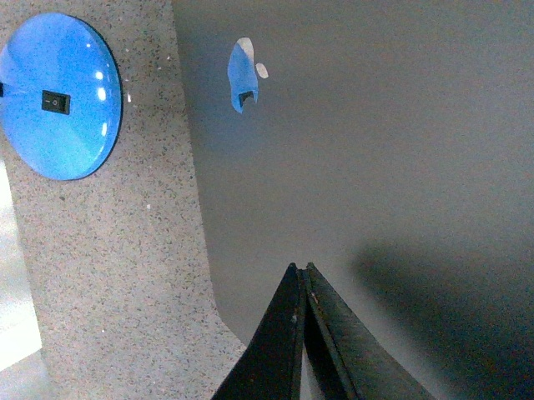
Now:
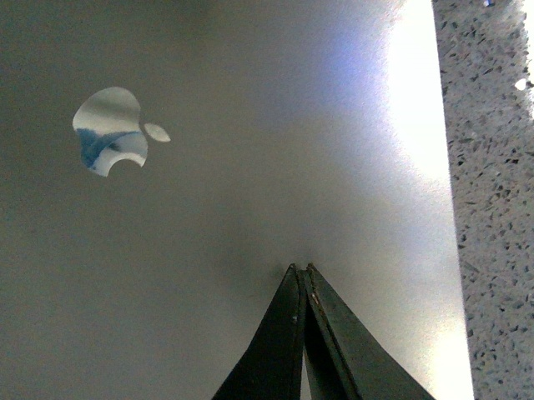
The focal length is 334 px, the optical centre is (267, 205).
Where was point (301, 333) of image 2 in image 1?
on the gripper
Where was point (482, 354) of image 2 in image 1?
out of view
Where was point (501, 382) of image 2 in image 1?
out of view
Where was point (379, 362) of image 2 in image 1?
on the gripper
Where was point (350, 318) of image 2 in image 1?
on the gripper
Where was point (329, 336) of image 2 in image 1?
on the gripper
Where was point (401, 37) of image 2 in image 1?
out of view
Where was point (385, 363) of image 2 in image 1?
on the gripper
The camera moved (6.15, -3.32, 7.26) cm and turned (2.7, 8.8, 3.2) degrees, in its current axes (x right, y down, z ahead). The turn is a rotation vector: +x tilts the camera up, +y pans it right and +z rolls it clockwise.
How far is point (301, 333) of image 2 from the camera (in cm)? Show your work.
Same point in image 1: it moves with the camera, so can't triangulate
Depth by eye ≈ 7.0 cm
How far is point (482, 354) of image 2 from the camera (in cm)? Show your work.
Same point in image 1: out of view, so can't triangulate
Depth by eye ≈ 10.5 cm
